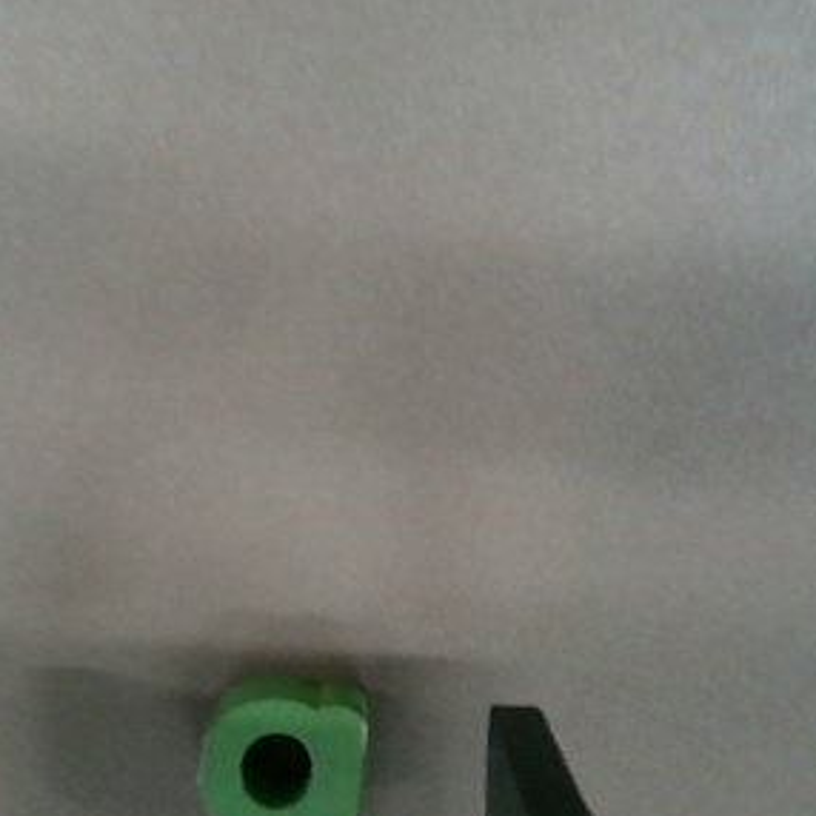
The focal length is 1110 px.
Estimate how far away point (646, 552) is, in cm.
16.1
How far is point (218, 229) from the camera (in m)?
0.15
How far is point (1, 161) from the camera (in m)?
0.15
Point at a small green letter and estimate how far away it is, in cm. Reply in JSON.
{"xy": [283, 740], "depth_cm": 16.5}
